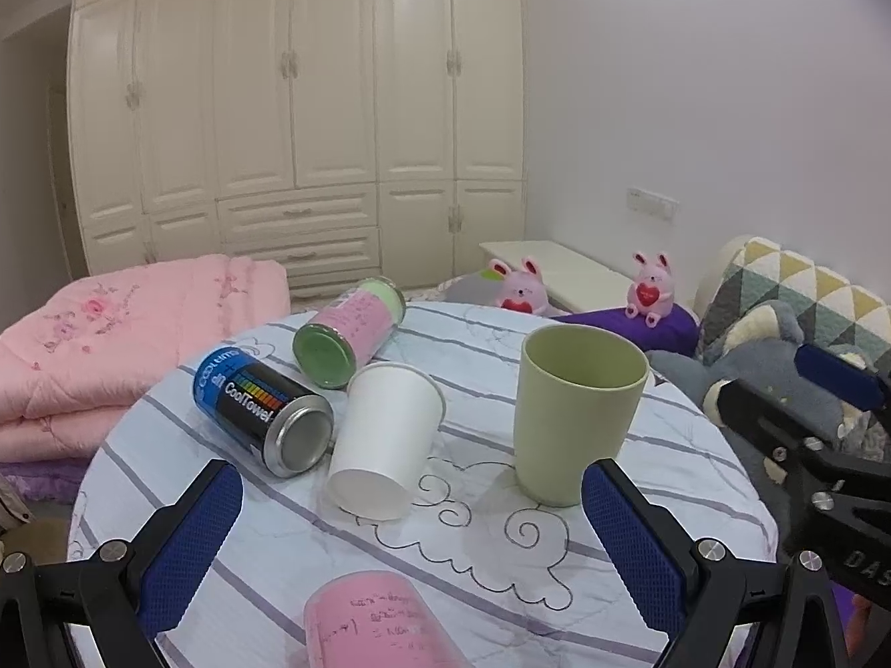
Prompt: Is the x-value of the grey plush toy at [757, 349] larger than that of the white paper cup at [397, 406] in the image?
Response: Yes

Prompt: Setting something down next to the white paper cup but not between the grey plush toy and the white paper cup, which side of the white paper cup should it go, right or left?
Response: Left

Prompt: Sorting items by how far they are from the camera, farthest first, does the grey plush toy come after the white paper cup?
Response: No

